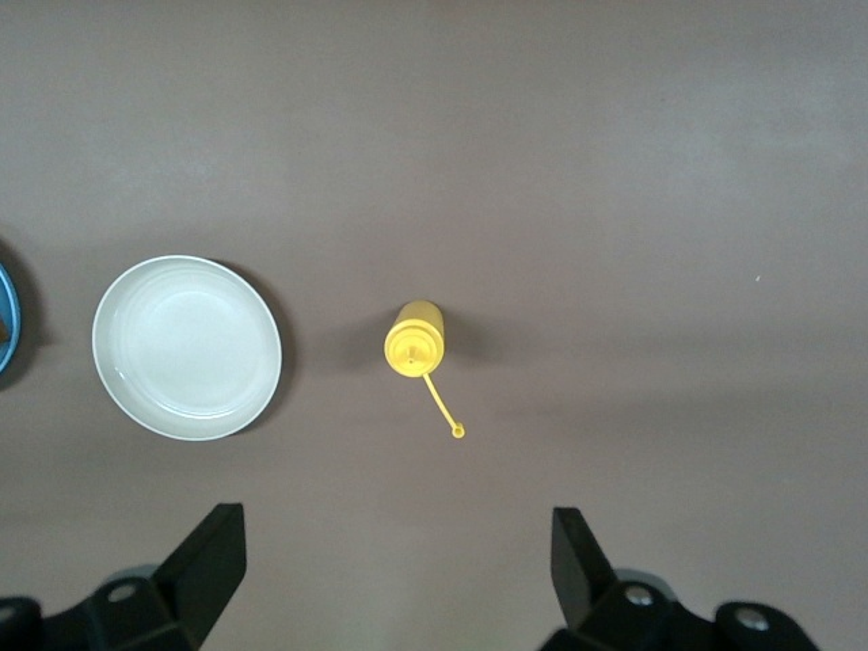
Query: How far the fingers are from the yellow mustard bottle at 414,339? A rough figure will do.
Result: roughly 25 centimeters
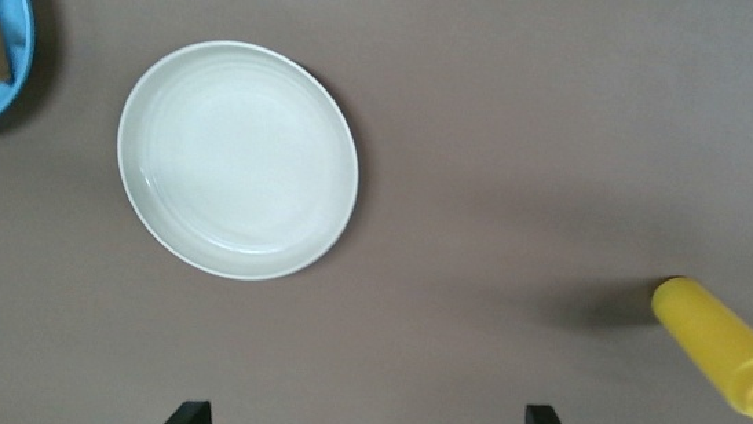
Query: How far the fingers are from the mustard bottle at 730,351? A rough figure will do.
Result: roughly 32 centimeters
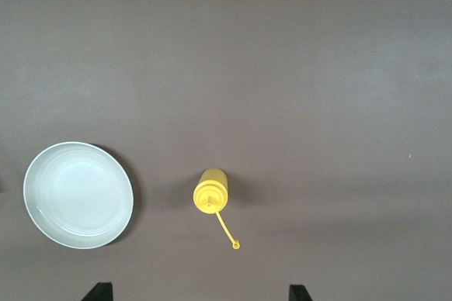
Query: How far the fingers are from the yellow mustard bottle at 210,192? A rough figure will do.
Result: roughly 24 centimeters
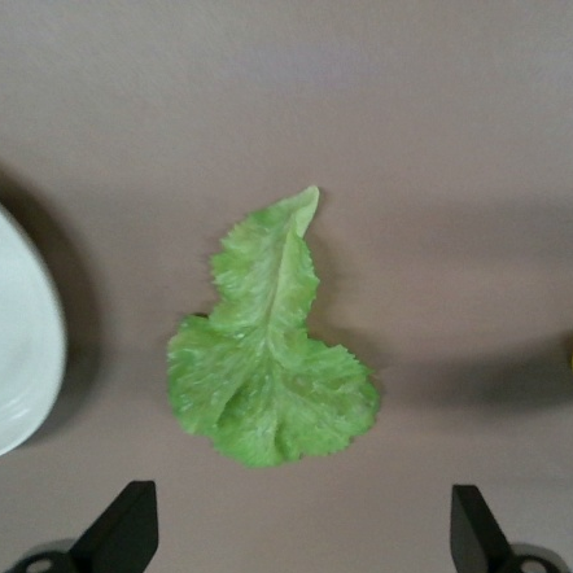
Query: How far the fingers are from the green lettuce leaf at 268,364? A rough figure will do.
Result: roughly 12 centimeters
